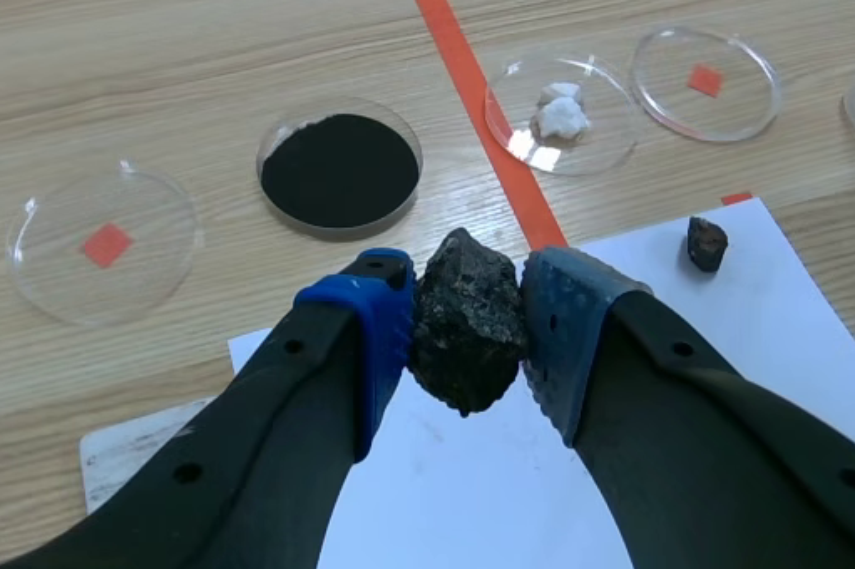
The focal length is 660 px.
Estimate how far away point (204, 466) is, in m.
0.077
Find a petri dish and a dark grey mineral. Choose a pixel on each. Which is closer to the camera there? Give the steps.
Petri dish: at (99, 248), depth ≈ 32.7 cm
Dark grey mineral: at (467, 350), depth ≈ 13.8 cm
Compare the depths: 13.8 < 32.7
Closer: dark grey mineral
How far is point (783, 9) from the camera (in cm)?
43.8
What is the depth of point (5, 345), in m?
0.302
